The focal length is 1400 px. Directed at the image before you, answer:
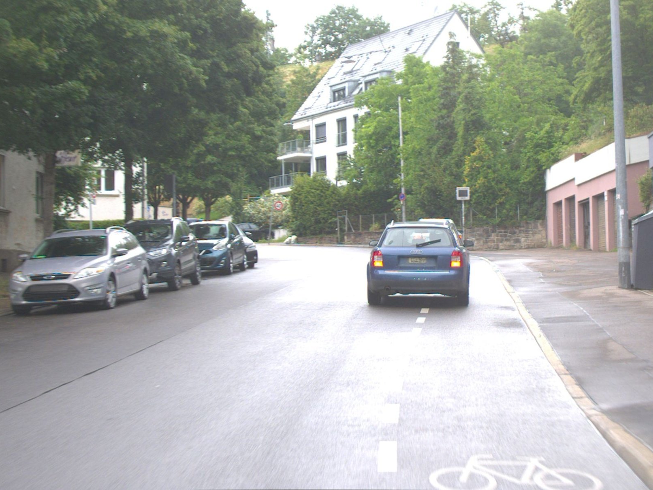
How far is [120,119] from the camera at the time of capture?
32.5m

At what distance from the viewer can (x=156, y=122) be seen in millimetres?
38702

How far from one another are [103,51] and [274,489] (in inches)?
876

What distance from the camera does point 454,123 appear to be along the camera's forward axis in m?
75.6

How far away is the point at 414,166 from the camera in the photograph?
3089 inches

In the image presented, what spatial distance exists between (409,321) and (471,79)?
188ft

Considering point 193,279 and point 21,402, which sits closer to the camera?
point 21,402

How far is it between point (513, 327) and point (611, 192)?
39384 millimetres

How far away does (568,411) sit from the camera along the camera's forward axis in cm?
1127

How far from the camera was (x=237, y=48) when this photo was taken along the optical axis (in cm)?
3812

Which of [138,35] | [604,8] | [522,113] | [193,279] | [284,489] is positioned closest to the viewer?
[284,489]

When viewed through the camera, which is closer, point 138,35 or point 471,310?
point 471,310

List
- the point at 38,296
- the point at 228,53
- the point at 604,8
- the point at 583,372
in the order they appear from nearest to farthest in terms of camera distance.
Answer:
the point at 583,372 < the point at 38,296 < the point at 228,53 < the point at 604,8

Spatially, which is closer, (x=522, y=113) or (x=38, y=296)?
(x=38, y=296)

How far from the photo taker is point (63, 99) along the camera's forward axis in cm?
2758

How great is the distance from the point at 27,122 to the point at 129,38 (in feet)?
9.52

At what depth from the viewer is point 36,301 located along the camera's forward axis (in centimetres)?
2461

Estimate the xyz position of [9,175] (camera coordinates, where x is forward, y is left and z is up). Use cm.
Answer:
(3866, 880, 192)

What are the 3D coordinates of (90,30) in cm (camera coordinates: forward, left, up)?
(2616, 442, 399)

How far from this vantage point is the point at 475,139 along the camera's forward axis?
72211 mm

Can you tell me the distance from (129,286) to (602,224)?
39398mm

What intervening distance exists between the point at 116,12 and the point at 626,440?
17354mm

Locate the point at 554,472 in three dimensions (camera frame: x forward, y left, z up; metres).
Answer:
(8.64, -1.40, -1.39)
